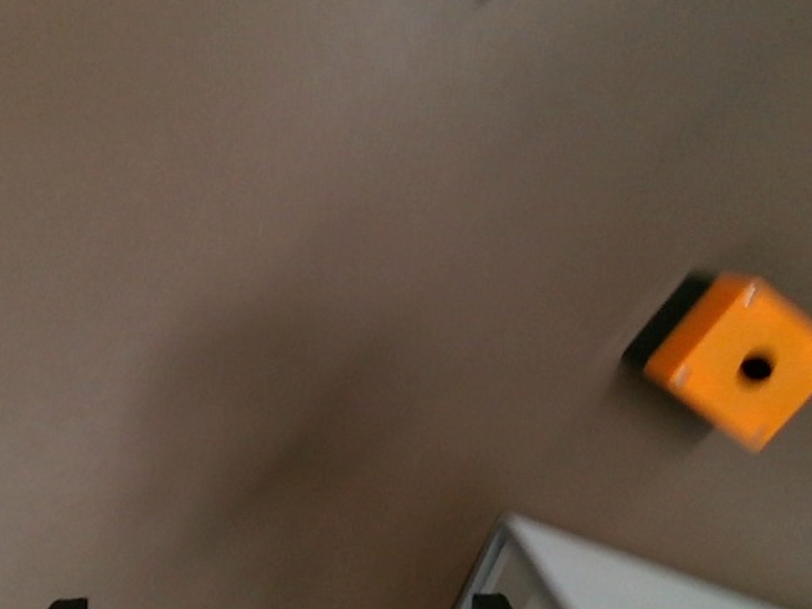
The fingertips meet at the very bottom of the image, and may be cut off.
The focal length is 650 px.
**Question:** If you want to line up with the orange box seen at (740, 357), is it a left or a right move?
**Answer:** Right.

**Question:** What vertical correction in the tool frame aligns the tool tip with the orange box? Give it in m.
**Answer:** Up by 0.043 metres.

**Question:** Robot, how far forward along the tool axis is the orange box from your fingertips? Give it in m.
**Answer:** Approx. 0.220 metres.

